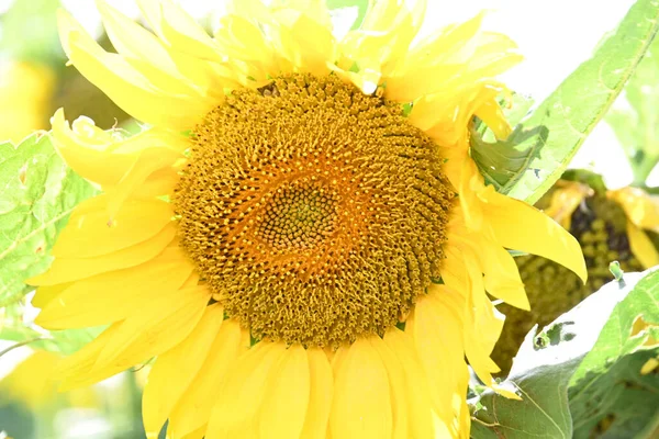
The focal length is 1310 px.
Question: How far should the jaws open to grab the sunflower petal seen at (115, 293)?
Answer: 25 millimeters

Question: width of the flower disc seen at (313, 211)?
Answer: 141 millimeters

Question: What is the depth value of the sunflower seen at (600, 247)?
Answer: 816 millimeters

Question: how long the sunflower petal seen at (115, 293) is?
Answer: 87 millimeters

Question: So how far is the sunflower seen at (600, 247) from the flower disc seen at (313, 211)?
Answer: 221 millimeters

